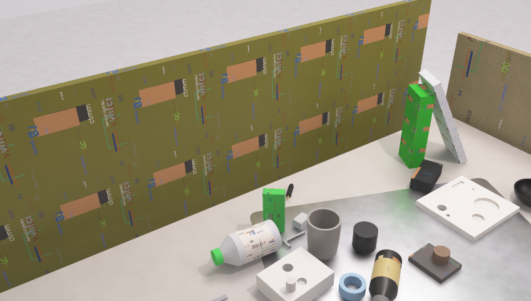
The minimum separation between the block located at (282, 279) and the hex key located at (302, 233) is 1.3 inches.
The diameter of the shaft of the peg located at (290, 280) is 0.7 inches.
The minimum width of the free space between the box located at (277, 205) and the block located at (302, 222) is 0.6 inches.
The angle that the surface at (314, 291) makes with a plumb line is 0°.
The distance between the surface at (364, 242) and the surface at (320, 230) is 4.0 inches.
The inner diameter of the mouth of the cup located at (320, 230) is 2.3 inches.
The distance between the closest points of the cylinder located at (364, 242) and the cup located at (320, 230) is 1.1 inches.
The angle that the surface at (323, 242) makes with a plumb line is 3°.
